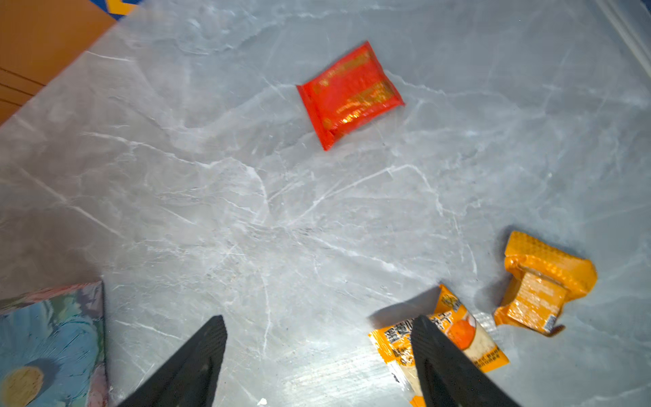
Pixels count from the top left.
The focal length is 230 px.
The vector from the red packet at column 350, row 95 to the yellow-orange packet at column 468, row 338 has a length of 9.7 in.
